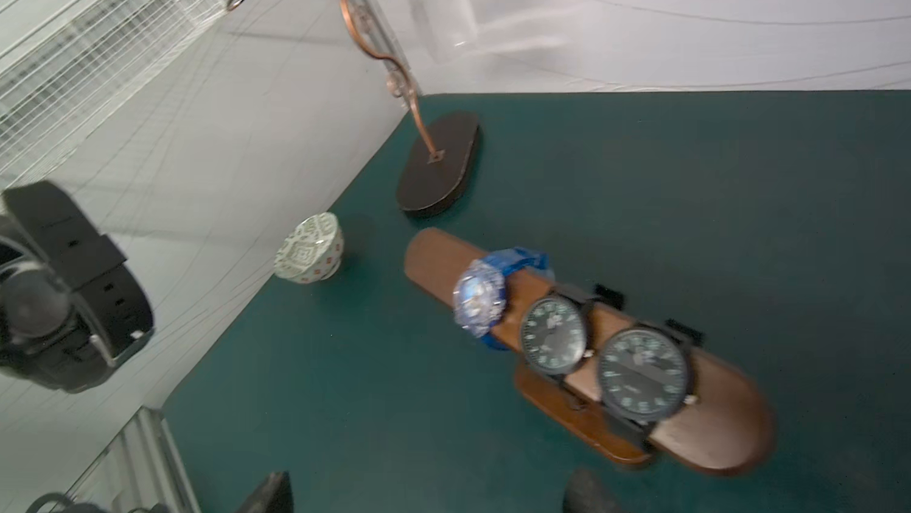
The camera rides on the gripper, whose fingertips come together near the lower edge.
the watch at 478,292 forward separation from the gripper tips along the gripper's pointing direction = 15.6 cm
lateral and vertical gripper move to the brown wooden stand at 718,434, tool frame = right by 12.3 cm, down by 4.9 cm
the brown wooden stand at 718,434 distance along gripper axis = 6.2 cm
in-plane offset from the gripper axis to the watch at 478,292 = right by 3.4 cm, down by 4.1 cm
